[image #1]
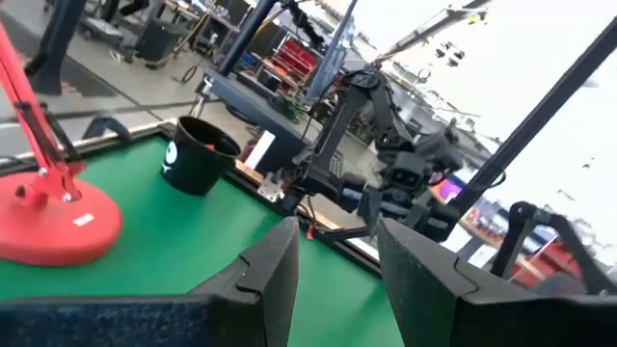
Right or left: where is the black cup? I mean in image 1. left
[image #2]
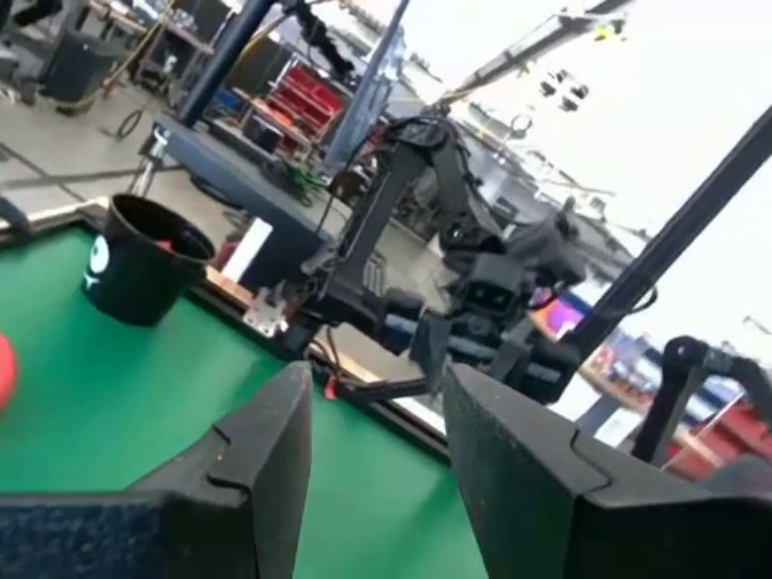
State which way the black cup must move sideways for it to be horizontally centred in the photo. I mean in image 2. right
